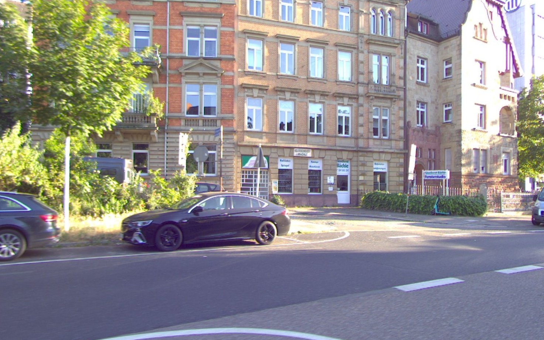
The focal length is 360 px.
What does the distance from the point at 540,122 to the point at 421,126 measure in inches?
836

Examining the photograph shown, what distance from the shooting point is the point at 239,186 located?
2885cm

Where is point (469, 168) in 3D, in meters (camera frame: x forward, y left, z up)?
(30.76, -16.14, 0.05)

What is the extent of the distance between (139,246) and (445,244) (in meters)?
8.45

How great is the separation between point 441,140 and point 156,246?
28.0m

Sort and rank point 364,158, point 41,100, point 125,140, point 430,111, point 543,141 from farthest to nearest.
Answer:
point 543,141 → point 430,111 → point 364,158 → point 125,140 → point 41,100

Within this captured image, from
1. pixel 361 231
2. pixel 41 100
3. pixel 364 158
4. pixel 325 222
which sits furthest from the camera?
pixel 364 158

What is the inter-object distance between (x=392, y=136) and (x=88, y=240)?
943 inches

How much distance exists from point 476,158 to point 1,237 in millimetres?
32894

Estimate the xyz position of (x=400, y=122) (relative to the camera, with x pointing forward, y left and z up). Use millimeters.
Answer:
(29016, -9958, 3505)

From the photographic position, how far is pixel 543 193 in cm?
2004

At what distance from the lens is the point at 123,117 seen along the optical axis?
22.7 meters

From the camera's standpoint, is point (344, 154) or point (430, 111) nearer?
point (344, 154)

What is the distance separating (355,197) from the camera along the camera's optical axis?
27.1m

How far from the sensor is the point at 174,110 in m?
23.8

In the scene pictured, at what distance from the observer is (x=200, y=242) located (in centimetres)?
991

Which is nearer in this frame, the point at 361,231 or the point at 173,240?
the point at 173,240

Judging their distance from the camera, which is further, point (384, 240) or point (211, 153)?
point (211, 153)

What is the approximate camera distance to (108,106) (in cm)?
1056

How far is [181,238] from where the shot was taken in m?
8.96

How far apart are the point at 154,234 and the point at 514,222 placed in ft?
61.7

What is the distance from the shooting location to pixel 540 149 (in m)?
40.3

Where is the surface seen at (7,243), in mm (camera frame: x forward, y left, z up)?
(7273, 5559, -1482)
